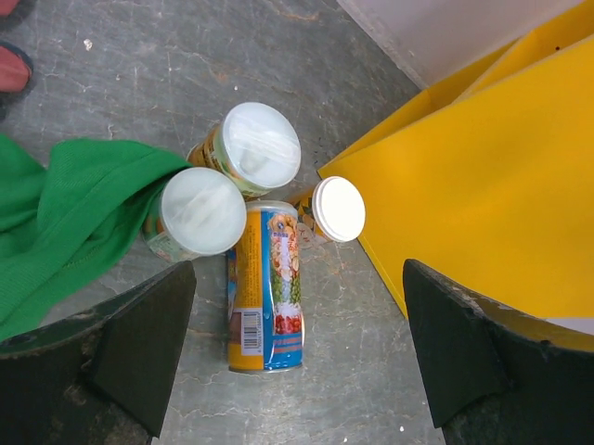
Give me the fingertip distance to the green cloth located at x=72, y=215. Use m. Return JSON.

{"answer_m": 0.18}

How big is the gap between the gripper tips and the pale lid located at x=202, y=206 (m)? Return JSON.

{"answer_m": 0.15}

